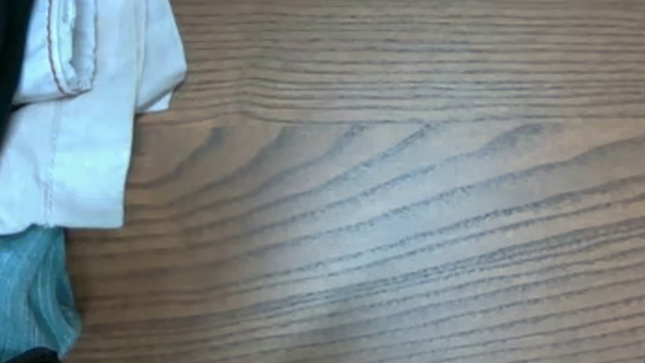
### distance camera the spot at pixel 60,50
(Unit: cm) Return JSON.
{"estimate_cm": 21.1}

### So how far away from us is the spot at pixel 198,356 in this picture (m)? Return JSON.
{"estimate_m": 0.252}

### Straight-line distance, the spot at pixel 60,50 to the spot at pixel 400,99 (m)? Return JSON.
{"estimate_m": 0.142}

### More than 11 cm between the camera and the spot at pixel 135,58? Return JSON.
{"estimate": true}

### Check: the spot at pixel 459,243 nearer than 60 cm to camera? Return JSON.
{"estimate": true}

